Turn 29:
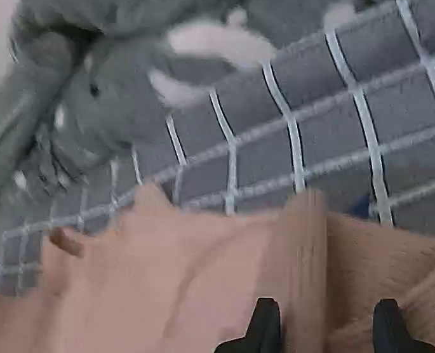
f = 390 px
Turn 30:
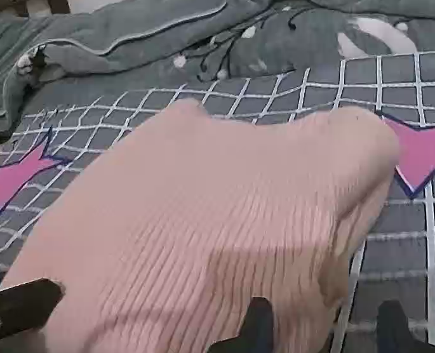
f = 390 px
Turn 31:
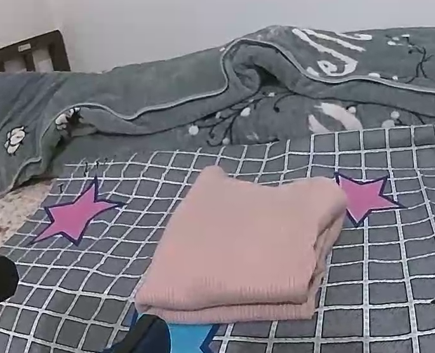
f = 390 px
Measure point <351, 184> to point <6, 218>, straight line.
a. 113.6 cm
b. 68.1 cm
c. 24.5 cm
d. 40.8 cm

b

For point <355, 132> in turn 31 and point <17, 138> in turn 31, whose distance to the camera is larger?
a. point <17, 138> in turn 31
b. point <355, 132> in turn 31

a

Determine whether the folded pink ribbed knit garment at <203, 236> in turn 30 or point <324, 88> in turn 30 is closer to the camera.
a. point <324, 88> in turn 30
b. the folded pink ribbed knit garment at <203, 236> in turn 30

b

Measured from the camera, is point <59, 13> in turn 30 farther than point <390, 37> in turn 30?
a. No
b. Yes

b

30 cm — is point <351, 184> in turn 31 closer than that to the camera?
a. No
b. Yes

a

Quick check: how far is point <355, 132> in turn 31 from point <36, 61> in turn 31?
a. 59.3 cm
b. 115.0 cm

b

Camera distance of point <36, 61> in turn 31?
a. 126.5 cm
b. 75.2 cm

a

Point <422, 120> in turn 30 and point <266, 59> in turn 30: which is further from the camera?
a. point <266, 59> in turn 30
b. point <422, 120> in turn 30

a

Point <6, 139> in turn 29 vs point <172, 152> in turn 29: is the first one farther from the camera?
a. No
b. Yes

b

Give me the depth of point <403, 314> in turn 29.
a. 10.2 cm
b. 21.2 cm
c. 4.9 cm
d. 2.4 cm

a

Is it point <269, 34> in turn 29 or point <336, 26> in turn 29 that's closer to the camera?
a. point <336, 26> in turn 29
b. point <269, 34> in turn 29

a

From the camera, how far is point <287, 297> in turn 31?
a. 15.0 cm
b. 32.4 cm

b

